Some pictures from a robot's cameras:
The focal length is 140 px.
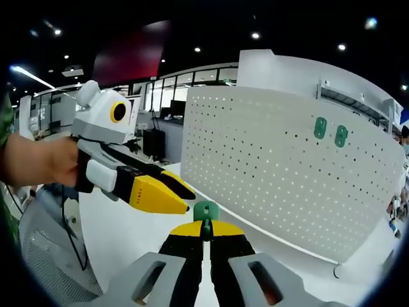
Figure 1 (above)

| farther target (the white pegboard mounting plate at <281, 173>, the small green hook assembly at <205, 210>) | the white pegboard mounting plate |
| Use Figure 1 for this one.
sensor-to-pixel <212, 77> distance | 3659 millimetres |
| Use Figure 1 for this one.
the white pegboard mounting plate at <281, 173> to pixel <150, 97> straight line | 6058 millimetres |
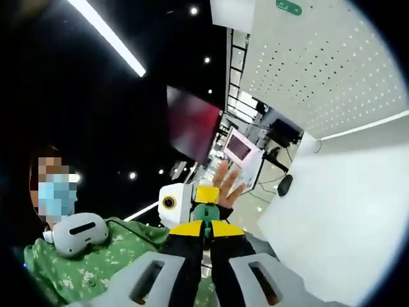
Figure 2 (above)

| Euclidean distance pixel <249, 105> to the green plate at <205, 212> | 5975 millimetres |
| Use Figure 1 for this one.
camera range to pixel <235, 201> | 389 millimetres |
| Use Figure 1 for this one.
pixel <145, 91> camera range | 4978 millimetres |
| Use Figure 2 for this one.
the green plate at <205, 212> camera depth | 119 millimetres |
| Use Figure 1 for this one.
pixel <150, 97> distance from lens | 5076 millimetres |
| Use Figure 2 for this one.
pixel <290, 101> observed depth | 336 millimetres |
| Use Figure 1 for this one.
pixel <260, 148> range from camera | 309 millimetres |
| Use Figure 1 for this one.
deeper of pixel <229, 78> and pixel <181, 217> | pixel <229, 78> |
